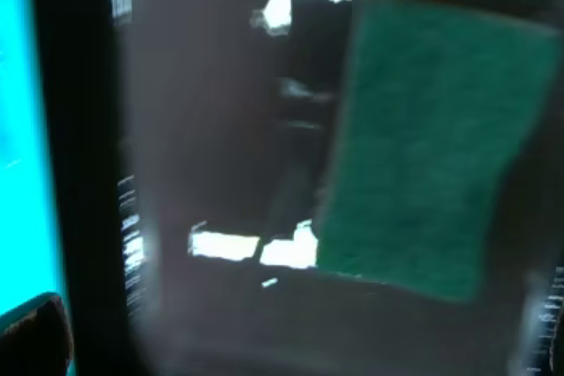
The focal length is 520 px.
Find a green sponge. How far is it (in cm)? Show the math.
Location: (453, 65)
Edges: (340, 125), (509, 166)
Apparent size = √((509 − 340)² + (166 − 125)²) = 174 px
True size ≈ 6.2 cm
Depth = focal length × true size ÷ apparent size = 520 × 6.2 ÷ 174 = 18.5 cm
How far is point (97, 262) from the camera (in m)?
0.23
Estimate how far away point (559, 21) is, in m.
0.17
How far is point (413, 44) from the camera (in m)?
0.17
